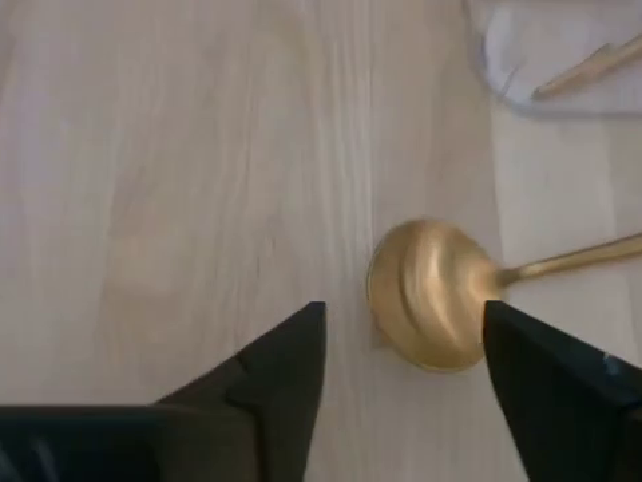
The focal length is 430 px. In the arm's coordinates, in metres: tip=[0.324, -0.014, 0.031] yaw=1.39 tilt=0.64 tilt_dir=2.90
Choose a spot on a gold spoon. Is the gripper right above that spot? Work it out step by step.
Gold spoon: at (435, 276)
Spot straight below the gripper: (393, 324)
Error right in the picture ≈ 0.014 m
Error up in the picture ≈ 0.014 m
Picture right, in the arm's axes = (cos(yaw), sin(yaw)) = (cos(1.39), sin(1.39)) = (0.180, 0.984)
Picture up, in the arm's axes = (-sin(yaw), cos(yaw)) = (-0.984, 0.180)
Move = error right × picture right + error up × picture up = 0.014 × (0.180, 0.984) + 0.014 × (-0.984, 0.180) = (-0.011, 0.016) m
Target = tip + move = (0.324, -0.014) + (-0.011, 0.016) = (0.313, 0.002) m
Length of the move = √((-0.011)² + 0.016²) = 0.019 m
Lined up (within 0.02 m)? 0.019 < 0.02, so yes
